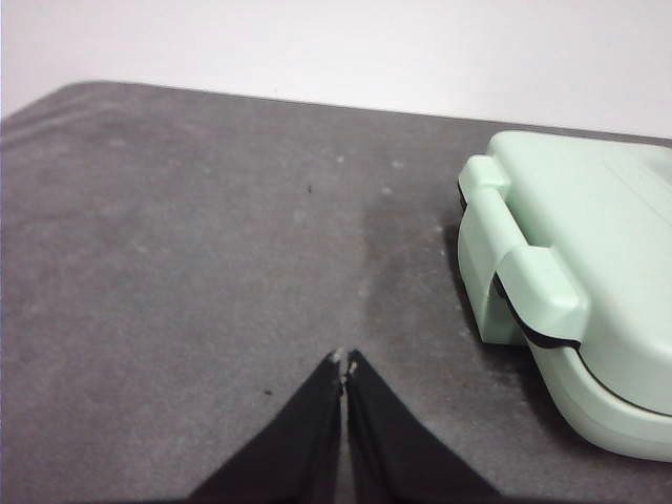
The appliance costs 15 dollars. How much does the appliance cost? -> 15 dollars
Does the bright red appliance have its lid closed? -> It's closed, but pale green, not red.
Would pixel (x=649, y=275) be farther from the viewpoint than pixel (x=175, y=167)? -> no
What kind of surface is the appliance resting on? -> It is resting on a plain, dark grey surface that looks like a tabletop.
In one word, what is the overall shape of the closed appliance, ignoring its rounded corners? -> Rectangular
Which of these two is further from the camera: the spot located at (x=571, y=285), the grey table located at (x=189, y=242)? Answer in a sentence. -> Of the spot located at (x=571, y=285) and the grey table located at (x=189, y=242), the camera is farther from the grey table.
am i right that pixel (x=568, y=202) is further from camera than pixel (x=44, y=258) -> no
